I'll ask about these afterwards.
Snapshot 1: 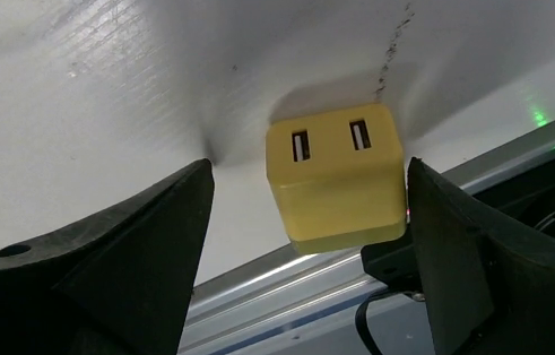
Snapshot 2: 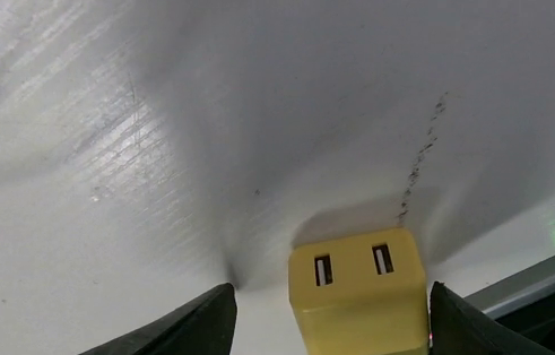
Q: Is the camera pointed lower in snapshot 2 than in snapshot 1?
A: no
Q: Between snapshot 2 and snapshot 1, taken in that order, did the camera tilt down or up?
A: down
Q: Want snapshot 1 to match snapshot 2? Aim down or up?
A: up
